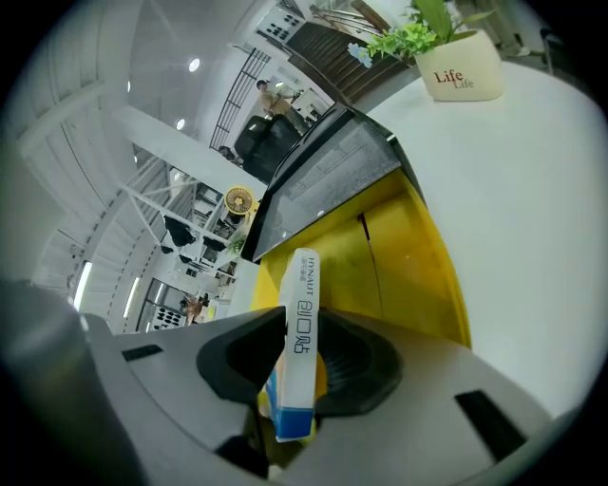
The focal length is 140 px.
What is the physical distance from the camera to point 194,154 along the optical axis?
1.06 metres

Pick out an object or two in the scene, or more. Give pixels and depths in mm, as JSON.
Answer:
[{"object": "bandage box", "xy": [304, 314], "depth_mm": 94}, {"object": "yellow floor", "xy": [408, 257], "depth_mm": 93}]

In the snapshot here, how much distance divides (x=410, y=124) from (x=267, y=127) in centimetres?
101.4

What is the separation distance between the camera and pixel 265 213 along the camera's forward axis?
0.24 metres

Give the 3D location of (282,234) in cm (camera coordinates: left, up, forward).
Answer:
(2.1, 0.5, 15.6)

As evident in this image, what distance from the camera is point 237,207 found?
35.5cm

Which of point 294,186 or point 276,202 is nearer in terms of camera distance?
point 294,186

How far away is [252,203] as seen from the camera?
0.36 metres

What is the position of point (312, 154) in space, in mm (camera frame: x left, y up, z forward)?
(-15, 128, 197)

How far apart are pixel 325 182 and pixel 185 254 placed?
11.170 feet

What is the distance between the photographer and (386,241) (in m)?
0.11

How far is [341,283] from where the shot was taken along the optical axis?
0.432ft

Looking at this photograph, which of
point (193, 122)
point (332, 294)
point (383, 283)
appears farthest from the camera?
point (193, 122)

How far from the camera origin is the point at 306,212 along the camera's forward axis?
13.4 cm

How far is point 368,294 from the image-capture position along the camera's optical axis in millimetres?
107

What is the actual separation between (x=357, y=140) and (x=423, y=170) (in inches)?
3.22

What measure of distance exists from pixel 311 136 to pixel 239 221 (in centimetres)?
392.1

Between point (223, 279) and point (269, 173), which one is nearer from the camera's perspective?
point (269, 173)
